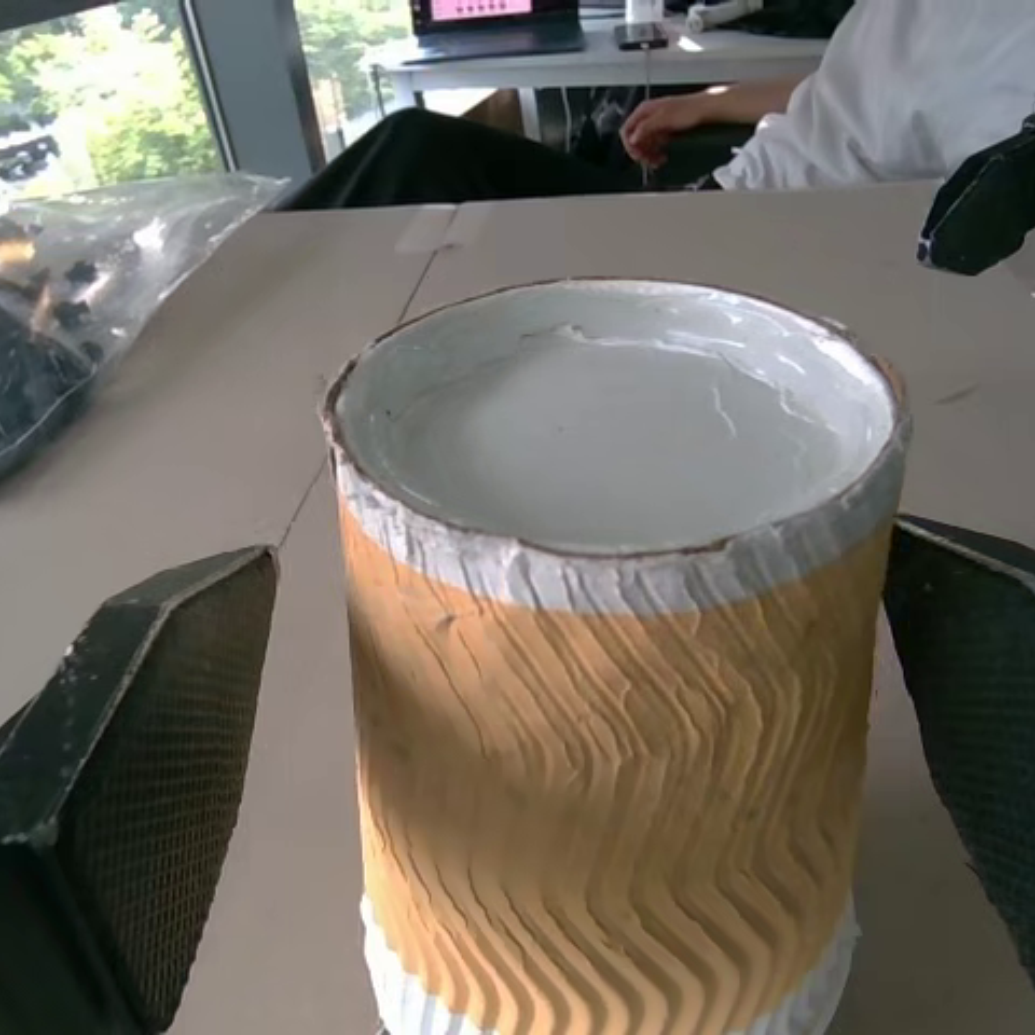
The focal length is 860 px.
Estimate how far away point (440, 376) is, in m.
0.100
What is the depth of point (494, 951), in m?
0.085
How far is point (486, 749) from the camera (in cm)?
7.5
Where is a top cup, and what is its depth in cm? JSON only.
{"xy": [613, 712], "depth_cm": 7.1}
